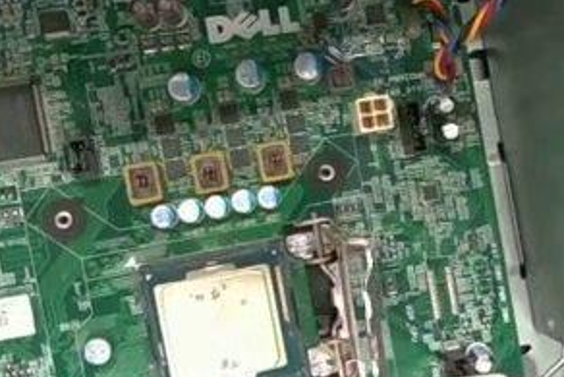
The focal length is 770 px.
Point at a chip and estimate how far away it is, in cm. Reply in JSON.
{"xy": [6, 109], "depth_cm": 21.0}
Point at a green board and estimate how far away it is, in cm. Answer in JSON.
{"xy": [265, 2], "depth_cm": 22.6}
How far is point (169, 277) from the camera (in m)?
0.216
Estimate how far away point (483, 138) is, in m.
0.239
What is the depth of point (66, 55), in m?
0.215
